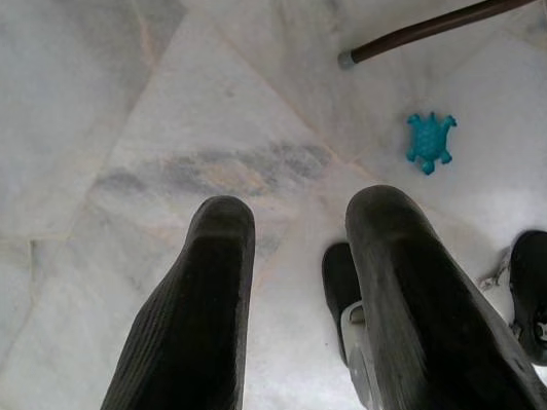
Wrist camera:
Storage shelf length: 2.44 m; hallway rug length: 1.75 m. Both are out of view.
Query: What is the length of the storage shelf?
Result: 2.44 m
Query: Would you say the pale marble floor at 97,103 sits under 0.8 metres away from the camera? Format: JSON
Result: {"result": true}
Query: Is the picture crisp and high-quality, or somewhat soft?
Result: It is somewhat soft and grainy, with little fine detail.
Query: For this image, determine the depth of point 267,313. I need it in m. Format: JSON
Result: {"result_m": 0.632}
Query: How far is the pale marble floor at 97,103 located from point 267,313? I need it in m. Format: JSON
Result: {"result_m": 0.421}
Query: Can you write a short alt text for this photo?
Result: A gripper's two dark fingers point over a pale marble floor with a teal turtle-shaped toy, a brown leg or pole, and dark footwear nearby.
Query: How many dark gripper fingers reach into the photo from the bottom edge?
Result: Two
